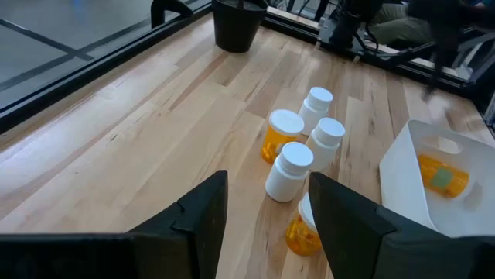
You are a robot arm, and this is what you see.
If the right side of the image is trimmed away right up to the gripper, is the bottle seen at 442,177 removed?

yes

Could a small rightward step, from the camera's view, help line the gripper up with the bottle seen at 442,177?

yes

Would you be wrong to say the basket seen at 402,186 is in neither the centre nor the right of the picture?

yes

